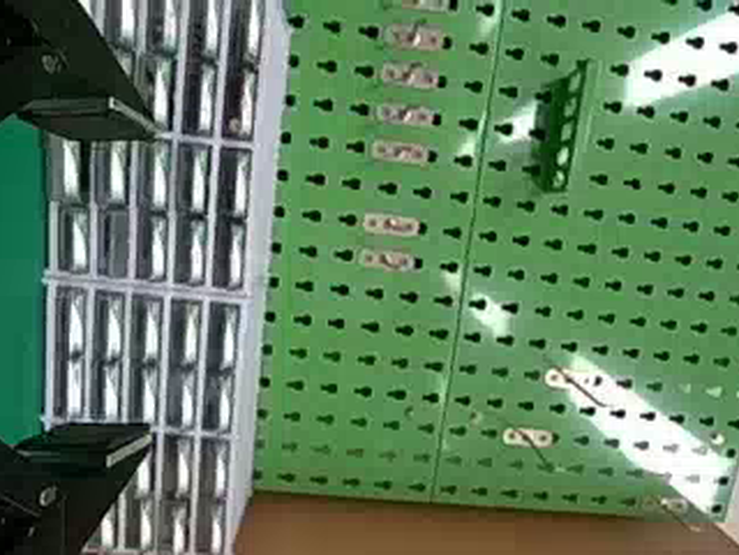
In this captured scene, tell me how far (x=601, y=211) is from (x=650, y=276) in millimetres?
137

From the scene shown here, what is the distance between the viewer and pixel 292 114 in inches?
29.50

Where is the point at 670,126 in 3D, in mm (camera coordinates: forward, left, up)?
(772, -473, 238)

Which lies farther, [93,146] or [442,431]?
[442,431]

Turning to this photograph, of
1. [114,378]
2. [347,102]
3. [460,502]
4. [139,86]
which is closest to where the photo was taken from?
[139,86]

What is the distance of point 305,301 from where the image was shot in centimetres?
79.7

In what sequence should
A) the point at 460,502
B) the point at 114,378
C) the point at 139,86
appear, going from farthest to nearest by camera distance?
the point at 460,502
the point at 114,378
the point at 139,86

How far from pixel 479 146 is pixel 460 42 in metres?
0.155

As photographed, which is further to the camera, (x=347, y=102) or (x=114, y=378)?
(x=347, y=102)

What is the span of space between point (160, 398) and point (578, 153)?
643 mm

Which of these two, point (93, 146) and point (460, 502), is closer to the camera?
point (93, 146)

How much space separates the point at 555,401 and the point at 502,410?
0.093 m

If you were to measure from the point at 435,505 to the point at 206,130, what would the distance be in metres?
0.730

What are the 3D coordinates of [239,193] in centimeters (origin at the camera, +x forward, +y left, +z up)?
(59.5, 15.5, 10.0)

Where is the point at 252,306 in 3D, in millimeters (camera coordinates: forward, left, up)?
(677, 157, -39)

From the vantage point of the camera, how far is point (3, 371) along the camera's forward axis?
0.546 m

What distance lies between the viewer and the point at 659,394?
84.7cm

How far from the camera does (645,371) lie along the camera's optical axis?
839mm

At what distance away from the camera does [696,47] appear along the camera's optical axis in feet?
2.508

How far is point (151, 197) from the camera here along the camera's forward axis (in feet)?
1.927

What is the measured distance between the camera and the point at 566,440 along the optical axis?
0.853 m

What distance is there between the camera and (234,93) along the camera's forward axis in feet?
1.932

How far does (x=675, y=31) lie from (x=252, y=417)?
0.885m
